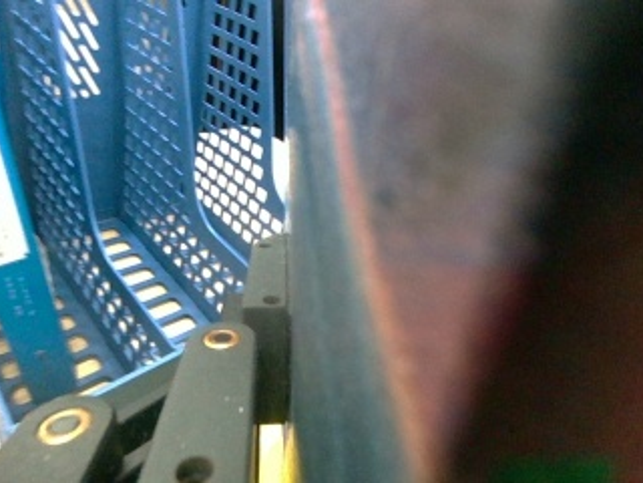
Question: distance camera point 187,107
I need it in cm. Use a full sentence.
Answer: The image puts point 187,107 at a depth of 31.4 cm.

Question: So how far away from us is the blue file rack @ 149,202 in this picture, in cm? Use a full sentence.
Answer: Looking through the camera, the blue file rack @ 149,202 is about 39.5 cm away.

Question: What distance separates point 131,327 from the blue file rack @ 149,202, in cm? Tell me briefly.
Answer: Straight-line distance, point 131,327 to the blue file rack @ 149,202: 15.5 cm.

Question: Give the 3D distance separating point 125,85 and point 137,359. I need it in cm. Use a full sentence.
Answer: The segment joining point 125,85 and point 137,359 has a length of 23.5 cm.

Question: Determine whether point 131,327 is located at a distance greater than 10 cm from the camera. Yes or no?
Answer: yes

Question: Is point 220,343 or is point 39,29 the farther one from the camera? Use a full sentence.
Answer: As for point 220,343 and point 39,29, the farther away is point 39,29.

Question: Less than 40 cm between the lens and point 137,359? Yes or no?
Answer: yes

